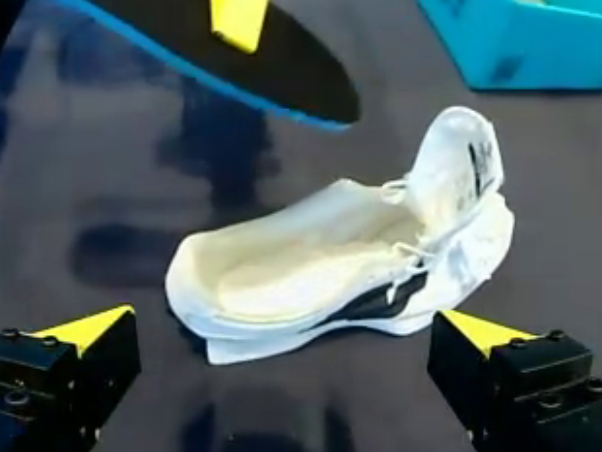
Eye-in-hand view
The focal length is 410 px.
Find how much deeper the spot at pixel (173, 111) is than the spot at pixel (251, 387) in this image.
approximately 11 cm
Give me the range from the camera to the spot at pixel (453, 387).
approximately 9 cm
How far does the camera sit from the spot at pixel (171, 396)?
approximately 29 cm
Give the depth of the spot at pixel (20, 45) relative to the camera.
approximately 45 cm
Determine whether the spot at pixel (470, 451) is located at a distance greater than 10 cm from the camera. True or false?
true
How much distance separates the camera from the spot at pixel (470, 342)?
approximately 9 cm
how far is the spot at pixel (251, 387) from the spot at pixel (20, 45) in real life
approximately 55 cm
